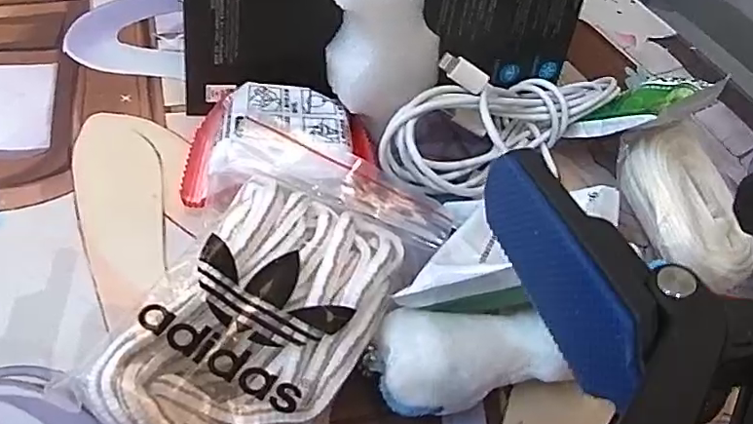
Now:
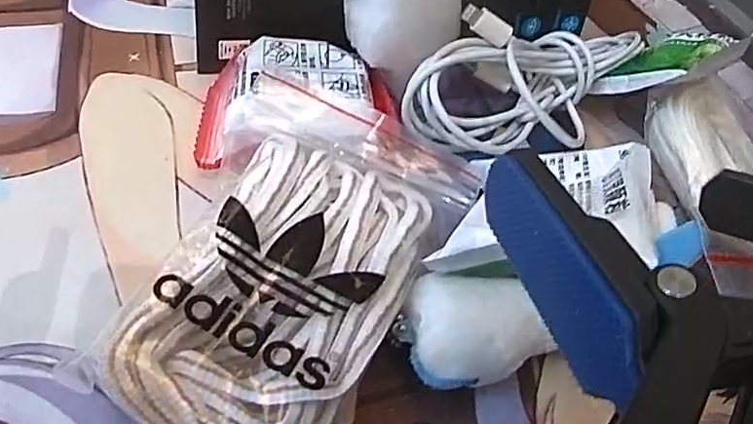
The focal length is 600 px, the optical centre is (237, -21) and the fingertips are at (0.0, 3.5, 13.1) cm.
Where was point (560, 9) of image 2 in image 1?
[539, 54]
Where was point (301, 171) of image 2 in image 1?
[280, 211]
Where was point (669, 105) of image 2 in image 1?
[641, 148]
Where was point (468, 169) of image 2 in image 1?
[440, 210]
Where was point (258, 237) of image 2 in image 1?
[238, 271]
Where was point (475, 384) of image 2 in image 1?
[442, 412]
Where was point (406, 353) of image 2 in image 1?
[376, 382]
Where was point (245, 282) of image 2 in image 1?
[224, 313]
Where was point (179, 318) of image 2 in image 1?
[162, 344]
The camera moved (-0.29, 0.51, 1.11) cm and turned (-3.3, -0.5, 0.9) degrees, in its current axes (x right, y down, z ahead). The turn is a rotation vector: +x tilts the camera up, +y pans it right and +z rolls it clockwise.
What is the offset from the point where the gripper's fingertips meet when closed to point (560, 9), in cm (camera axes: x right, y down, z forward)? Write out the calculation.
Same point in image 1: (539, 54)
Lens distortion: too large to triangulate
Depth by eye ≈ 23.8 cm
Right of the camera ≈ 14.3 cm
Down from the camera ≈ 1.3 cm
Offset = (right, down, depth) − fingertips = (14.3, 1.3, 23.8) − (0.0, 3.5, 13.1) = (14.3, -2.2, 10.7) cm
Between the fingers? no
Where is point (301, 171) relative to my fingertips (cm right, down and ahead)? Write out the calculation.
Same point in image 1: (280, 211)
Lens distortion: too large to triangulate
Depth by eye ≈ 16.0 cm
Right of the camera ≈ 1.8 cm
Down from the camera ≈ 5.3 cm
Offset = (right, down, depth) − fingertips = (1.8, 5.3, 16.0) − (0.0, 3.5, 13.1) = (1.8, 1.8, 2.9) cm
Between the fingers? no
